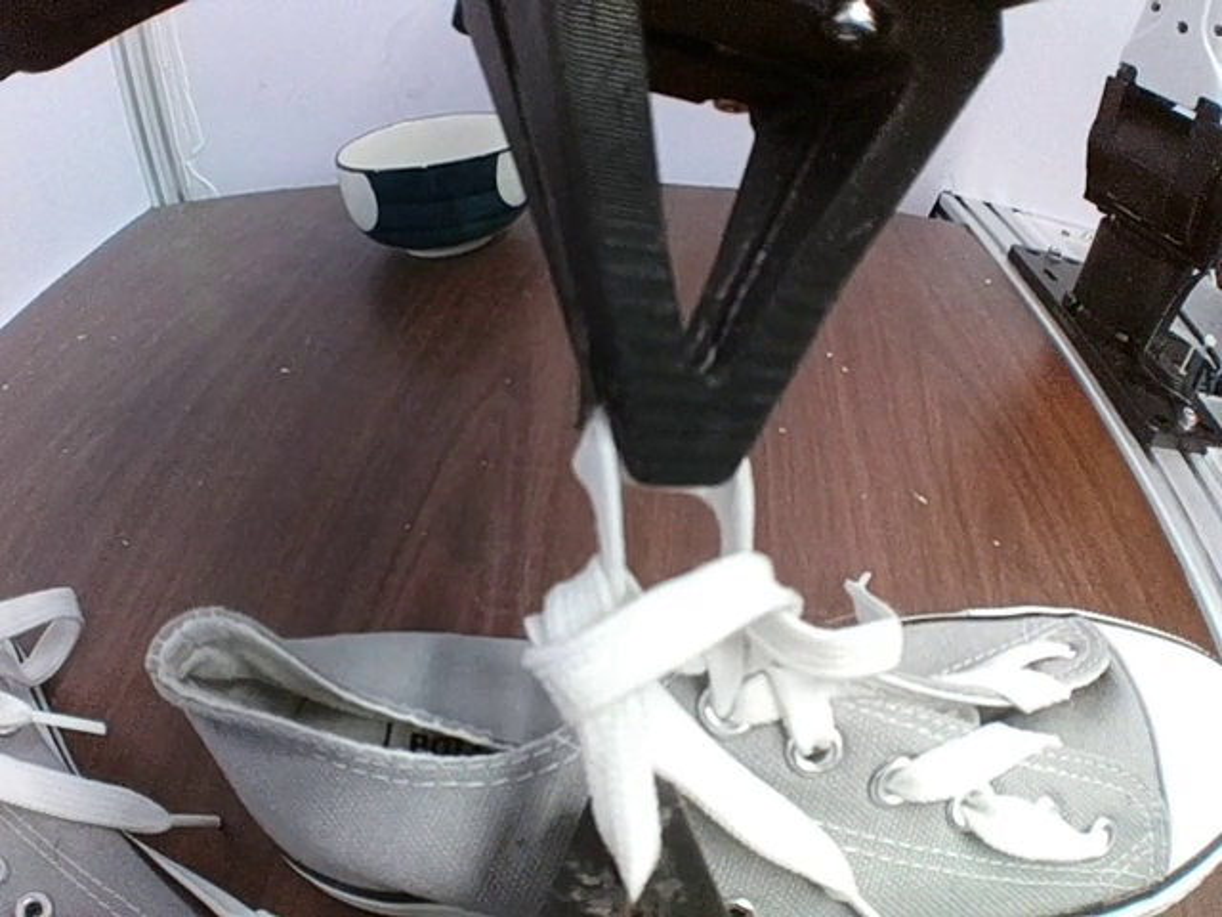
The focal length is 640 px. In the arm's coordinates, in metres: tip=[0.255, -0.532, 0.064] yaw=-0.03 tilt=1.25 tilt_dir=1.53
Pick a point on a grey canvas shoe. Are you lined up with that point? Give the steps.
Grey canvas shoe: at (1012, 763)
Spot straight below the gripper: (634, 810)
Gap right in the image ≈ 0.068 m
Gap up in the image ≈ 0.001 m
Image right, in the arm's axes = (cos(yaw), sin(yaw)) = (cos(-0.03), sin(-0.03)) = (1.000, -0.030)
Image up, in the arm's axes = (-sin(yaw), cos(yaw)) = (0.030, 1.000)
Move = gap right · image right + gap up · image up = 0.068 · (1.000, -0.030) + 0.001 · (0.030, 1.000) = (0.068, -0.001) m
Target = tip + move = (0.255, -0.532) + (0.068, -0.001) = (0.323, -0.533) m
Distance to move = √(0.068² + (-0.001)²) = 0.068 m
Lined up (within 0.02 m)? 0.068 ≥ 0.02, so no
